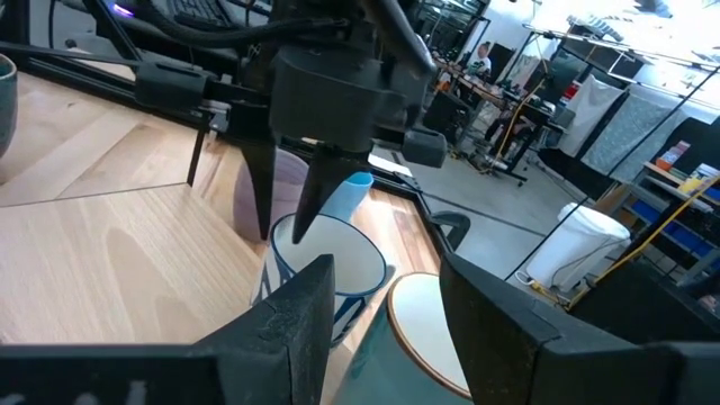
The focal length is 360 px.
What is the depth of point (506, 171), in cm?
468.8
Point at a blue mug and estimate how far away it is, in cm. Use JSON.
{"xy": [403, 371], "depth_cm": 20.1}
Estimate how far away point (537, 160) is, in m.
5.359
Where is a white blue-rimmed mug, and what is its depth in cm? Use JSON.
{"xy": [363, 271], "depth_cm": 27.2}
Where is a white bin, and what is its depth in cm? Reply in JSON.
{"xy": [591, 234], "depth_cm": 238.1}
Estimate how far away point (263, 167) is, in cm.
22.7
